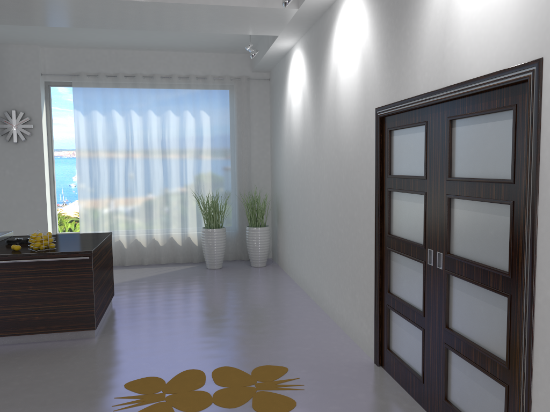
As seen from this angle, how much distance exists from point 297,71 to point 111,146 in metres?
3.37

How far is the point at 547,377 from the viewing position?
2.04 m

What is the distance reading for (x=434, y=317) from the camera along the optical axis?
2983 mm

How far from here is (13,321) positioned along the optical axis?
4.36 meters

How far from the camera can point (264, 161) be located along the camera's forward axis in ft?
27.0

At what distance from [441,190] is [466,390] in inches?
45.3

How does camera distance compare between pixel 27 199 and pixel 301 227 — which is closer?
pixel 301 227

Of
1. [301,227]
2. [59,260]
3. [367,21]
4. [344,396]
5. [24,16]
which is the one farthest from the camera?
[301,227]

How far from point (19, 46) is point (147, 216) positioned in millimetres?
3205

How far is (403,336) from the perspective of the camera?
346 centimetres

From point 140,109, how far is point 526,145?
6.54 meters

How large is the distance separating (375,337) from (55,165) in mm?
6069

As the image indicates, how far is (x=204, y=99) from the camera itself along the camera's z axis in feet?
25.9

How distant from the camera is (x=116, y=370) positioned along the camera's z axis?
382cm

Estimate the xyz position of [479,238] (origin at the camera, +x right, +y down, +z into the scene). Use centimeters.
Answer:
(109, 18, 253)

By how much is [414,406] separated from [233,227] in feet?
17.4

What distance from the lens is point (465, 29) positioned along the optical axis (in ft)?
8.34

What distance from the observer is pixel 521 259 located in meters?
2.20

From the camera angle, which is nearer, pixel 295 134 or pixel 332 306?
pixel 332 306

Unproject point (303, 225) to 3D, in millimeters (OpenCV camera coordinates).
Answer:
(367, 250, 6086)

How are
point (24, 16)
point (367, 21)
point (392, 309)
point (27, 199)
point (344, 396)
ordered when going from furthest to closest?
point (27, 199) → point (24, 16) → point (367, 21) → point (392, 309) → point (344, 396)

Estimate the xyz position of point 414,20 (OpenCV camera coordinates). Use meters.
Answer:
(0.90, -1.20, 3.09)

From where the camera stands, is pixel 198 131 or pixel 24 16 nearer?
pixel 24 16
